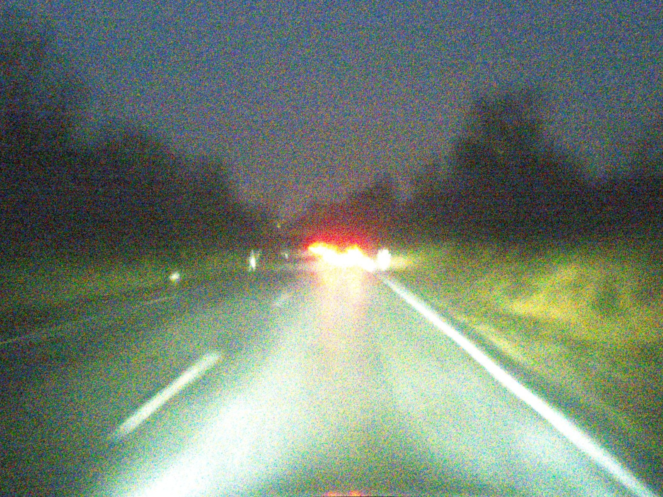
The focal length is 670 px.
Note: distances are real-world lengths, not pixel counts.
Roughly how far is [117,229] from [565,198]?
2090 cm

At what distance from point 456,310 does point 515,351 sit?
5746mm

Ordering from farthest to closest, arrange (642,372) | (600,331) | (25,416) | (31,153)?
(31,153) > (600,331) > (642,372) > (25,416)

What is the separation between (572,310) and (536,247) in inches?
432

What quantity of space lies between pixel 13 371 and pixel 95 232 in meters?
21.0

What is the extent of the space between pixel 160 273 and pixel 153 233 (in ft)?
13.0

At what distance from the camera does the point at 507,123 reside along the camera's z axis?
115ft

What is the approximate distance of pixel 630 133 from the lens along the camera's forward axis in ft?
72.8

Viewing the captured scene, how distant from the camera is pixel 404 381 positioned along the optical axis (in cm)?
751

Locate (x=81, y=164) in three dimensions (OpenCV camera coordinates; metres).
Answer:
(-11.12, -3.55, 30.27)

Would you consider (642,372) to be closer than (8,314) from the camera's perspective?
Yes

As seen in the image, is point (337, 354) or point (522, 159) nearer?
point (337, 354)

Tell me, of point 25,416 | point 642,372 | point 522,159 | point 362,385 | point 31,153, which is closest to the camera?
point 25,416

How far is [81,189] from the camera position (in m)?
28.8

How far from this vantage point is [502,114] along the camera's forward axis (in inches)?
1370

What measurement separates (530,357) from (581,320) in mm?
6042

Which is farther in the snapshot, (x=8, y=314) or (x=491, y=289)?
(x=491, y=289)

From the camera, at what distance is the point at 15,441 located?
5.42 meters

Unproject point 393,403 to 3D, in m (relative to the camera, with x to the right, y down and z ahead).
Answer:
(0.62, 1.46, 6.64)

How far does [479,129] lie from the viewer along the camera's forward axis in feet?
119

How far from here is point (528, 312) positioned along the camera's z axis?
1652 centimetres

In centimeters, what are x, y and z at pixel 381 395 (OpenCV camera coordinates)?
(52, 144, 685)

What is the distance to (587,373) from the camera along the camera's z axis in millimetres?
8062
